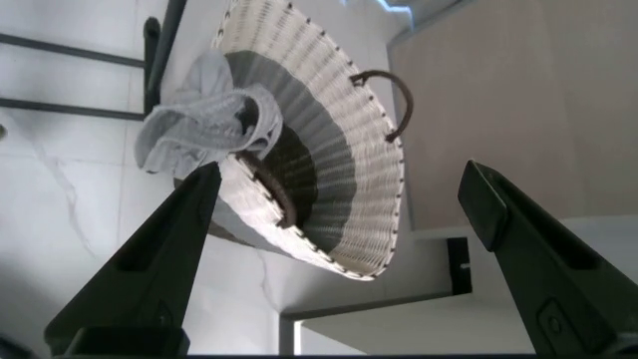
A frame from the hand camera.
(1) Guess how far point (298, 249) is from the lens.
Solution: 543 millimeters
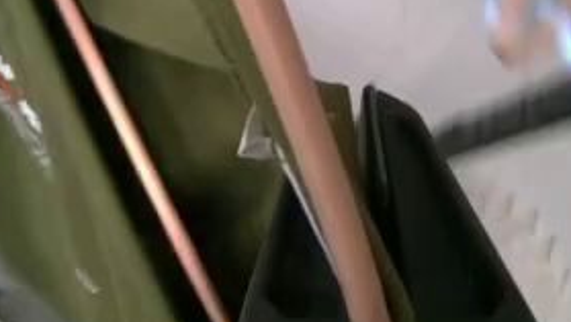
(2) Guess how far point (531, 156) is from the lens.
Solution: 1285 millimeters
